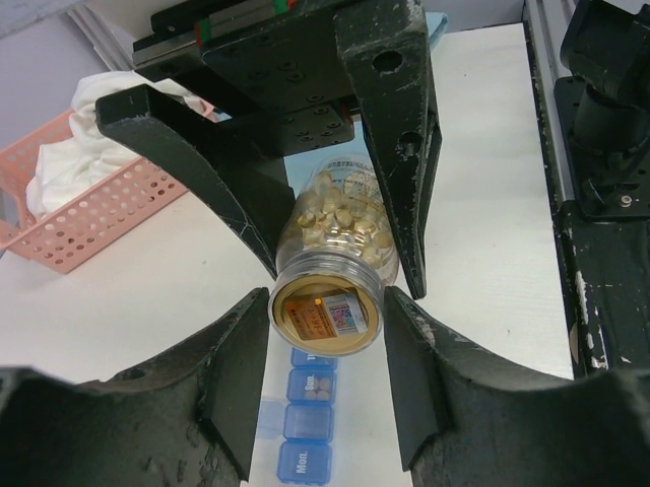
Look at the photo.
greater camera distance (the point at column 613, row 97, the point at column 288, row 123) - The point at column 613, row 97.
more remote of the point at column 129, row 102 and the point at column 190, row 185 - The point at column 190, row 185.
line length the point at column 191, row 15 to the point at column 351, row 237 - 3 inches.
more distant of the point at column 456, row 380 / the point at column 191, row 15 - The point at column 191, row 15.
